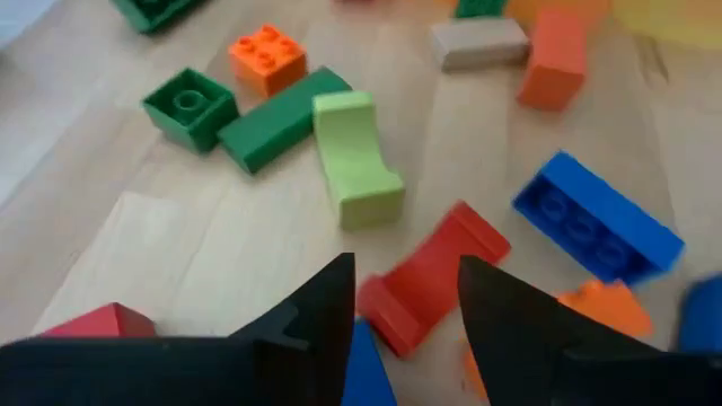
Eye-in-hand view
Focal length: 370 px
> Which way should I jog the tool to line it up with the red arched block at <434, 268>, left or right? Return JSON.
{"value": "right"}
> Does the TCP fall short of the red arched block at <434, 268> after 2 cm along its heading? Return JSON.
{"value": true}
